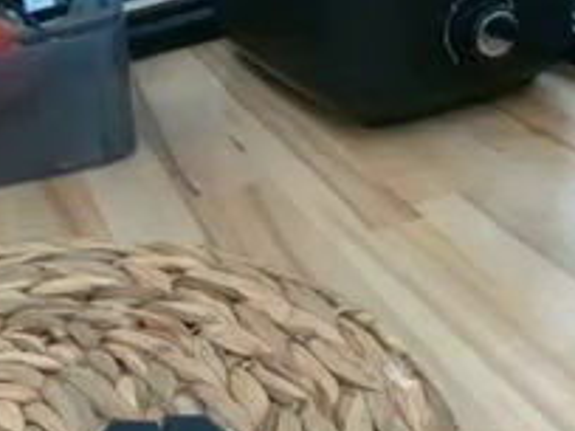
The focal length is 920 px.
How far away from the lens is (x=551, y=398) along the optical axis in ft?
1.09

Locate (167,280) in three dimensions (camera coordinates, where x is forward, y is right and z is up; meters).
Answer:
(0.404, -0.053, -0.028)

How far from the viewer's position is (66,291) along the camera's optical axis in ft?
1.32

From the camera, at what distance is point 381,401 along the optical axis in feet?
1.05

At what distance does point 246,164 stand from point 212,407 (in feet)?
0.73

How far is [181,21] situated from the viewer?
2.421ft

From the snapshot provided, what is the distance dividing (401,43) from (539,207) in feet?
0.40

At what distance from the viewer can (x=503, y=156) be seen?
0.50m

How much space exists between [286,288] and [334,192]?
10.1 centimetres

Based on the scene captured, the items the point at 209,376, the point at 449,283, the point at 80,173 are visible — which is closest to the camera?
the point at 209,376

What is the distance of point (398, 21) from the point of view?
509mm

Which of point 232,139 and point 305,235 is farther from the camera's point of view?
point 232,139

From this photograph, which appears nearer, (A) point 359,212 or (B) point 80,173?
(A) point 359,212

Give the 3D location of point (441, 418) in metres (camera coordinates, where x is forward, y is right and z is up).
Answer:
(0.314, 0.049, -0.067)

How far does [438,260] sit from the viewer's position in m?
0.42

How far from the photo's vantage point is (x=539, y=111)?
1.782 ft

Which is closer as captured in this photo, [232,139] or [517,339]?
[517,339]

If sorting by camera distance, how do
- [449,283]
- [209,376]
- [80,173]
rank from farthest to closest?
[80,173]
[449,283]
[209,376]

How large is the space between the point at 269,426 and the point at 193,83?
384mm

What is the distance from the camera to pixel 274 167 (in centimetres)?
51.7

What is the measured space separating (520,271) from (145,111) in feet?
0.99

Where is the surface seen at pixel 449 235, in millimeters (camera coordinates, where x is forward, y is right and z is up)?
(436, 70, -10)

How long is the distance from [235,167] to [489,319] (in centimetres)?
19.4
